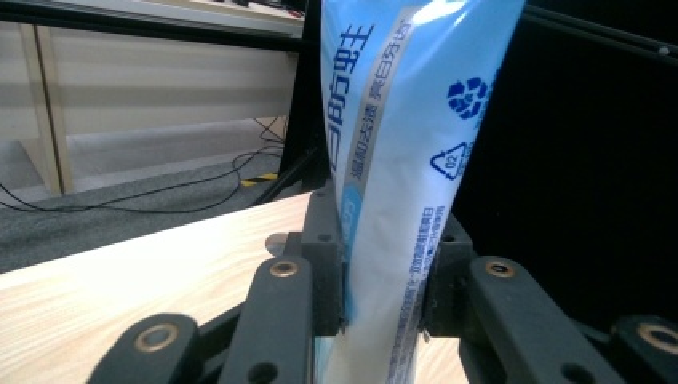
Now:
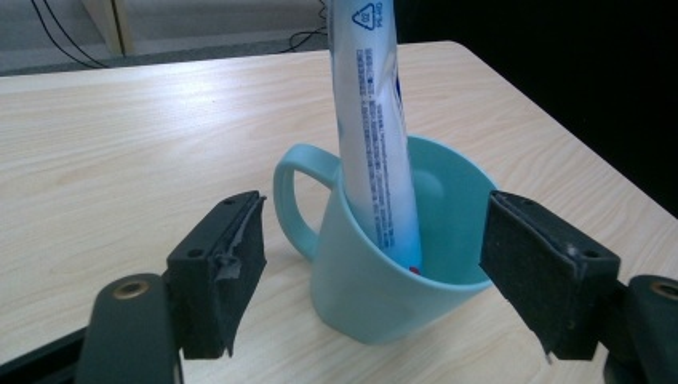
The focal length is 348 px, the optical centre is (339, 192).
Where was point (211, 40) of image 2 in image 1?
[156, 170]
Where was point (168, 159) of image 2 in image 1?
[84, 353]
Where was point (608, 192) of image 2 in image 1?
hidden
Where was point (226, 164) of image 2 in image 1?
hidden
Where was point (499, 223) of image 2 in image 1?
on the gripper
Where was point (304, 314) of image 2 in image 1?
out of view
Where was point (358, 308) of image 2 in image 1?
out of view
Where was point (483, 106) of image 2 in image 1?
hidden
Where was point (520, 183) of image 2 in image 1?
hidden
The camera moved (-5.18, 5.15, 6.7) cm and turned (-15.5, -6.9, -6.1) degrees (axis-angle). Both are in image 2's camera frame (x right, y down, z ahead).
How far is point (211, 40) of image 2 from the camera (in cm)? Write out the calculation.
In image 1: (156, 170)
Lens distortion: small
Corrected for the turn = (156, 170) rotated by (15.5, 6.9, 6.1) degrees = (206, 58)
Shift in y = 58 - 40 = 18 px
Pixels from centre = 58 - 192 = -134 px
Depth = (focal length · move down - pixels from centre · move ahead) / shift = (348 · 5.15 - (-134) · 6.7) / 18 = (1792.2 - (-897.8)) / 18 = 2690 / 18 = 149.4 cm
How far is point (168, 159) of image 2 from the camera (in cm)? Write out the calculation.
In image 1: (84, 353)
Lens distortion: small
Corrected for the turn = (84, 353) rotated by (15.5, 6.9, 6.1) degrees = (149, 221)
Shift in y = 221 - 159 = 62 px
Pixels from centre = 221 - 192 = 29 px
Depth = (focal length · move down - pixels from centre · move ahead) / shift = (348 · 5.15 - 29 · 6.7) / 62 = (1792.2 - 194.3) / 62 = 1597.9 / 62 = 25.8 cm
